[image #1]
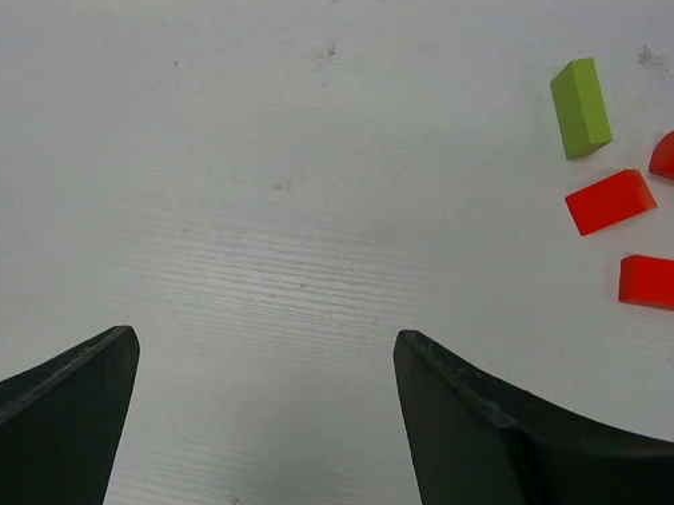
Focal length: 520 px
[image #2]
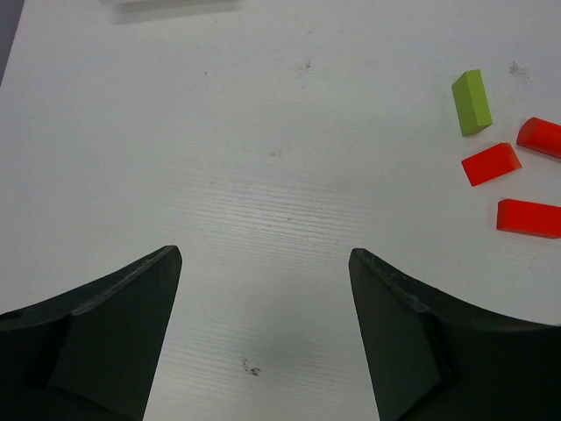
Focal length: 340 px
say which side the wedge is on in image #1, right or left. right
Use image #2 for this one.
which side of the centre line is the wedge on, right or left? right
